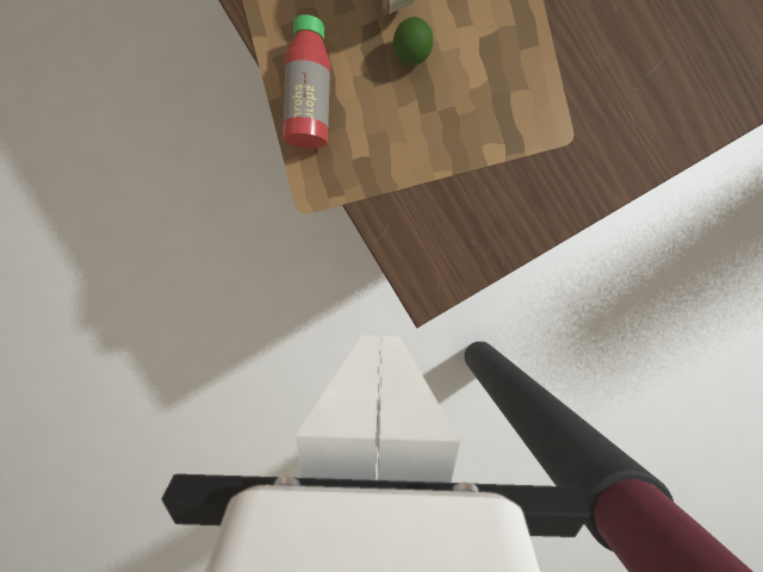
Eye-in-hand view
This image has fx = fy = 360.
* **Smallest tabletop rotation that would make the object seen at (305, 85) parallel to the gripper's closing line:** 89 deg
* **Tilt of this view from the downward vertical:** 3 deg
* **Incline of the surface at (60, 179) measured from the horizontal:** 0 deg
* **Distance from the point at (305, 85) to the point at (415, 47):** 110 mm
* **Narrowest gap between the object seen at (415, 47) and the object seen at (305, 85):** 64 mm
